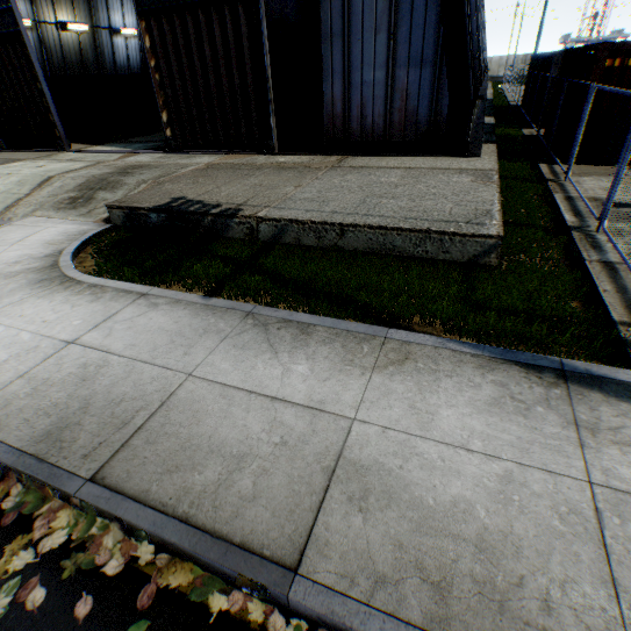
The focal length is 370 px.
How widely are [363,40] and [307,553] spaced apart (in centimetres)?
1209

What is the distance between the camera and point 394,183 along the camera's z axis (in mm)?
8586

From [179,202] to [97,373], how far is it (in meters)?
5.10

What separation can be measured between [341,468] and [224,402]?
1.35m

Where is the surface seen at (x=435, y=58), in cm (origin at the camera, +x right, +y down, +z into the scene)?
(319, -688, 984)

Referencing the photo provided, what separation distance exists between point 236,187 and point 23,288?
16.2ft

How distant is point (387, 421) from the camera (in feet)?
11.3

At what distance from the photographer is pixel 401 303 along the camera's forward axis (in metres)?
5.20

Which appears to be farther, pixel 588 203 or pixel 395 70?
pixel 395 70

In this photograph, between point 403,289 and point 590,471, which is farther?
point 403,289

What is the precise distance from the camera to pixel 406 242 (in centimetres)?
630

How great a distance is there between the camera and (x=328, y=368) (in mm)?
4084

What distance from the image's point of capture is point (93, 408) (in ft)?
12.3

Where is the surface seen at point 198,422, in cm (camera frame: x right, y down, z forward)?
(-112, 101, 353)

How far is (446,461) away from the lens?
10.1 ft

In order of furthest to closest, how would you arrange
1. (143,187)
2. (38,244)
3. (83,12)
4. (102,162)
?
(83,12) > (102,162) > (143,187) > (38,244)

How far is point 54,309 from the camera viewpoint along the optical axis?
17.9 feet

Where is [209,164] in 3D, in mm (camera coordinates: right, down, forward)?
(-3407, -4853, 11740)

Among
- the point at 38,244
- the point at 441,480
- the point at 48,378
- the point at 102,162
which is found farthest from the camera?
the point at 102,162

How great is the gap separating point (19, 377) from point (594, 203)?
10702mm

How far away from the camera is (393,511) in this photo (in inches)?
109

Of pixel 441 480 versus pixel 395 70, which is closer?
pixel 441 480

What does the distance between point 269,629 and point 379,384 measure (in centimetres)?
216
